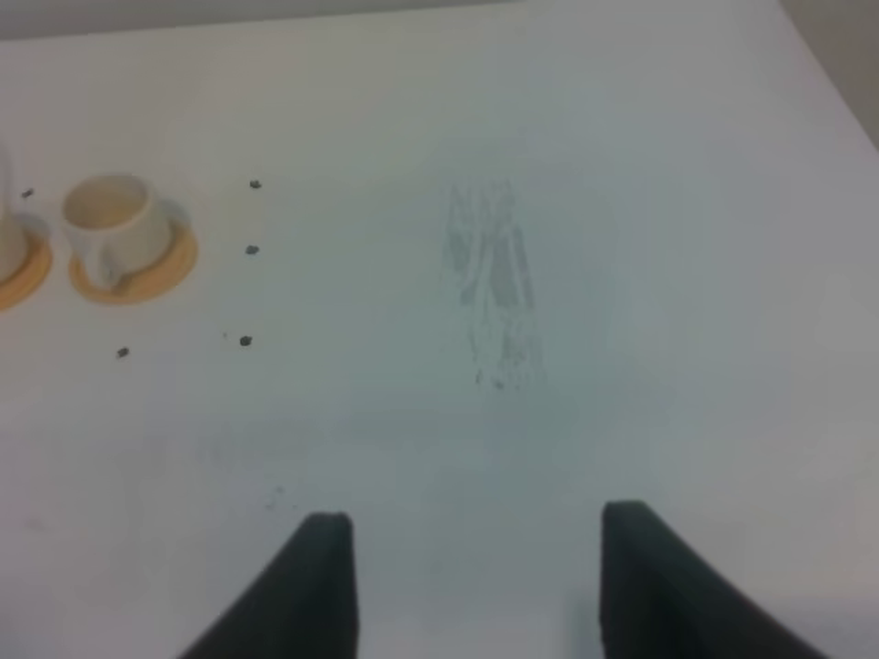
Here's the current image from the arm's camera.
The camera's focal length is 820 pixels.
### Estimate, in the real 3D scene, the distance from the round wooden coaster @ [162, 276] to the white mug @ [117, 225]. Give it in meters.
0.042m.

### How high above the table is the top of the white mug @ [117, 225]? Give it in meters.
0.048m.

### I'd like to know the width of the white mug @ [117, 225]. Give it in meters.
0.053m.

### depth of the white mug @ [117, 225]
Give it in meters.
0.455m.

